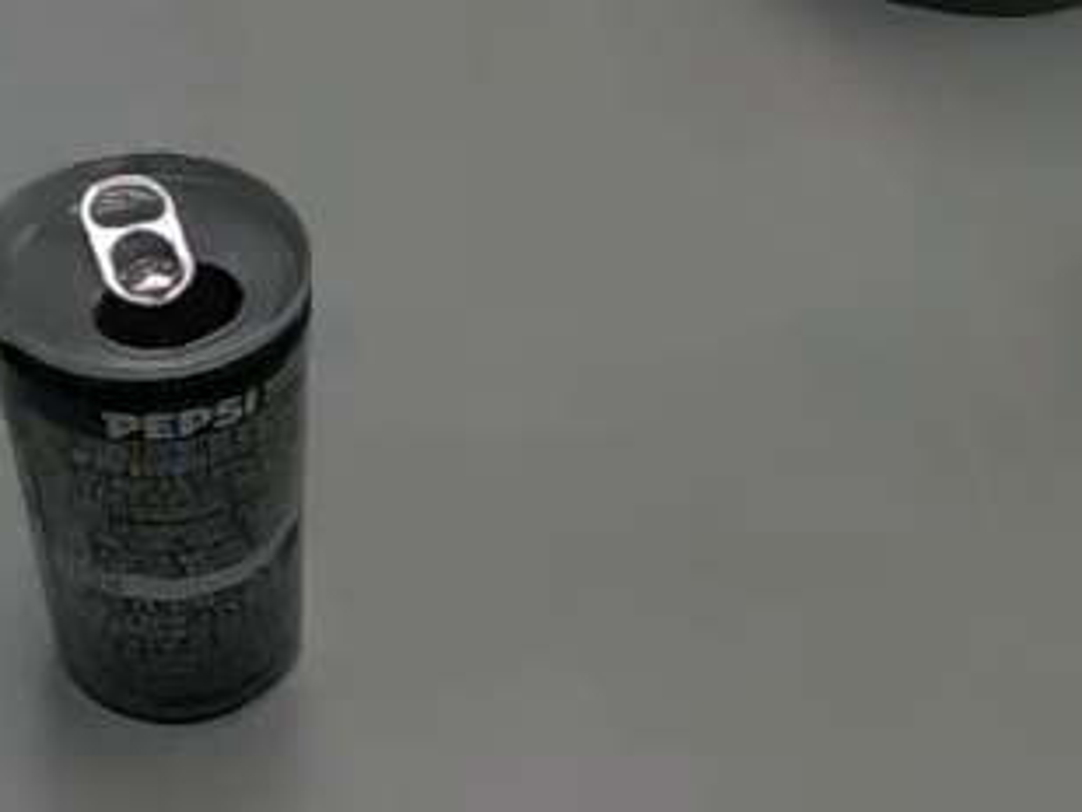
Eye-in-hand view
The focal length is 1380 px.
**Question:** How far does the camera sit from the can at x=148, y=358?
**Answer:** around 204 mm

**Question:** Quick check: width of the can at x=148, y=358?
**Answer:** around 47 mm

